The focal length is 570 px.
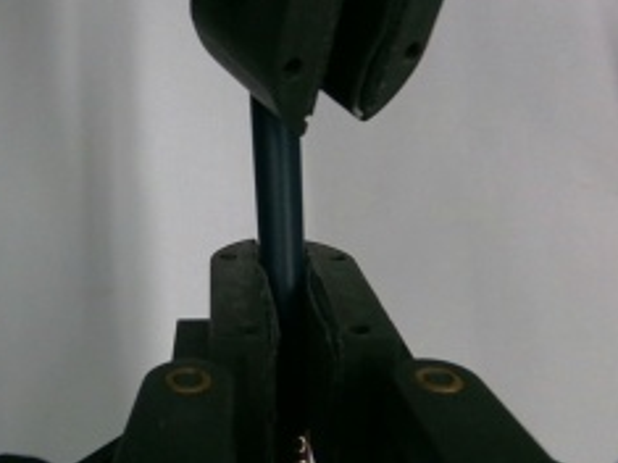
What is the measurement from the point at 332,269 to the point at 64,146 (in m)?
0.106

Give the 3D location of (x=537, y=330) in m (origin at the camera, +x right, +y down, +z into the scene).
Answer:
(0.081, 0.036, 0.218)

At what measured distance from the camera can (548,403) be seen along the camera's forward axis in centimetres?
21.2

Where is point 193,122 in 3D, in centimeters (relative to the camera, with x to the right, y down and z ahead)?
(-3.7, -3.4, 17.8)

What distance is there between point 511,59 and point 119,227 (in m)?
0.177

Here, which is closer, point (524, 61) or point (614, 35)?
point (524, 61)

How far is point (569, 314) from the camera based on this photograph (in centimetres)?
22.7

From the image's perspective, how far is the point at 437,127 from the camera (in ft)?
0.731

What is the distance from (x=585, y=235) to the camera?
0.793 ft

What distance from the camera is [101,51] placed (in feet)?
0.560

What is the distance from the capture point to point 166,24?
0.183 m

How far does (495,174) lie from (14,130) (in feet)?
0.561

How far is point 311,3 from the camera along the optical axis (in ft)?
0.241

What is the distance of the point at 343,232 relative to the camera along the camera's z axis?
19.2cm

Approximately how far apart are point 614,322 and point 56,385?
0.206 meters

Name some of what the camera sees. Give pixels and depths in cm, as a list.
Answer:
- thin dark-blue pen (277,188): 8.1 cm

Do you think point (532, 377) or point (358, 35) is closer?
point (358, 35)
